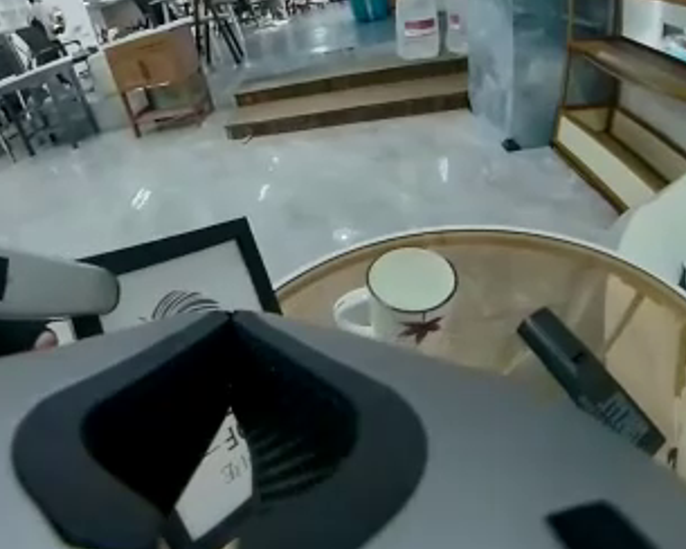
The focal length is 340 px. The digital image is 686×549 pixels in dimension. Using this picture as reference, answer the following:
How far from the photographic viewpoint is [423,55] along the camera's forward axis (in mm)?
1858

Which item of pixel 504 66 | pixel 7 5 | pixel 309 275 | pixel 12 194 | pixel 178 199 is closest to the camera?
pixel 309 275

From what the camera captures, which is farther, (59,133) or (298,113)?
(59,133)

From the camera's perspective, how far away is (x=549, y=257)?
44.7 centimetres

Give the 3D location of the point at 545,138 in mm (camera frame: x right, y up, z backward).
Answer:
(878, 498, -1339)

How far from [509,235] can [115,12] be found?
6.275 metres

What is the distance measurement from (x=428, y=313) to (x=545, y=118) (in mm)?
1399

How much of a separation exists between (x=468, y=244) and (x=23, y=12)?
6.085m

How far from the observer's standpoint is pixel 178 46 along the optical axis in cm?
167.1

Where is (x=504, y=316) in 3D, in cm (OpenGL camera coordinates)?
(19.5, -5.6, -43.5)

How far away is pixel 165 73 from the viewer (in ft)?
5.718

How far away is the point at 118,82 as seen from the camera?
68.17 inches

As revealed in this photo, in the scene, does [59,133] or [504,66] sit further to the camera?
[59,133]

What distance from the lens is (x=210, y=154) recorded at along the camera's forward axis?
172.5cm

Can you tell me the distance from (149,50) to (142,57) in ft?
0.240

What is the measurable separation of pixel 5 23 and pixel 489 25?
18.910ft

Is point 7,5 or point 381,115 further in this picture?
point 7,5

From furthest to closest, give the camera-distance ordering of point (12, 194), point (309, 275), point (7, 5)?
point (7, 5) > point (12, 194) > point (309, 275)

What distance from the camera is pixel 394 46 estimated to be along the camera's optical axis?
2.074m

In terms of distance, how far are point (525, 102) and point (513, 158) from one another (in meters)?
0.228

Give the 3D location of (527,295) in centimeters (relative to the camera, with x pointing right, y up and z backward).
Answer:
(23.1, -3.6, -44.4)

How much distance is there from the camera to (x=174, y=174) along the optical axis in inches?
63.38

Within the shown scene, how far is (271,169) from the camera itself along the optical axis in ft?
4.999
